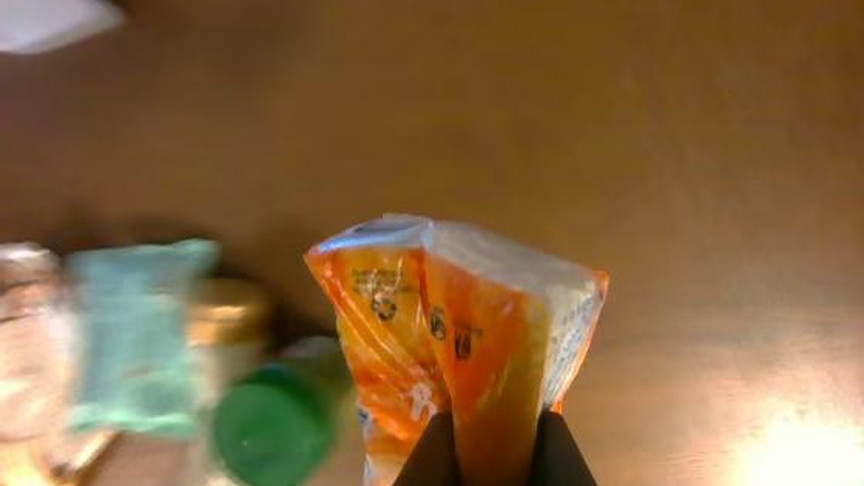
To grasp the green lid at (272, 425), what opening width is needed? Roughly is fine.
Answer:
0.07 metres
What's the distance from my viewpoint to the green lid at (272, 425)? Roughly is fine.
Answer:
0.26 metres
